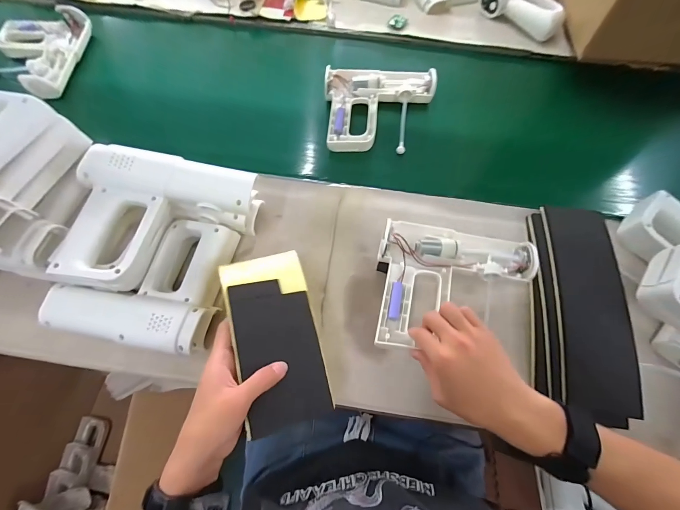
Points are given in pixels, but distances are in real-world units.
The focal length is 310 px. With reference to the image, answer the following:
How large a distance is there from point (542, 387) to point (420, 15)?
0.80 meters

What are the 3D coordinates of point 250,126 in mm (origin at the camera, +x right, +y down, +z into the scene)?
(-309, -441, 1069)

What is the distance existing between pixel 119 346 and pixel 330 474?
1.119 feet

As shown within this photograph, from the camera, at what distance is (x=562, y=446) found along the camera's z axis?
0.27 metres

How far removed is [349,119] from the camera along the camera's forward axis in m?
0.59

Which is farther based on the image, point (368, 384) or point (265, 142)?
point (265, 142)

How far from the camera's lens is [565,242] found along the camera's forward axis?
49.4 cm

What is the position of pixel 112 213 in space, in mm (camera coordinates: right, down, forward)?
(-282, -51, 386)

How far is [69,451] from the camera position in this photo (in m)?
0.99

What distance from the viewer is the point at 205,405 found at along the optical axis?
300 millimetres

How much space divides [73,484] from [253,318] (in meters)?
1.06

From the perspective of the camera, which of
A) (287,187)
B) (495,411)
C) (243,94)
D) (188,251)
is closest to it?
(495,411)

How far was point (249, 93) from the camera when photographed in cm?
102.2

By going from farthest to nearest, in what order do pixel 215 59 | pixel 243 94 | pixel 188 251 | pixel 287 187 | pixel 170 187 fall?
pixel 243 94 > pixel 215 59 > pixel 287 187 > pixel 188 251 > pixel 170 187

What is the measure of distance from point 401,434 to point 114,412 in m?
1.04

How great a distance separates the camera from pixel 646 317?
0.43m

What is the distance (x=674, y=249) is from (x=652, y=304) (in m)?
0.07

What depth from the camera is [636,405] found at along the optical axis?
0.39 m

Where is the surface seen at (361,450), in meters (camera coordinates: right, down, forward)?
(0.034, 0.307, 0.488)

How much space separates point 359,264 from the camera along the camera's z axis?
0.49 meters

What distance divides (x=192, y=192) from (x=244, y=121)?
2.488 feet

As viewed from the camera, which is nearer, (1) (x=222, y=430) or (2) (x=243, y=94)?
(1) (x=222, y=430)

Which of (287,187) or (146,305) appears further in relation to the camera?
(287,187)
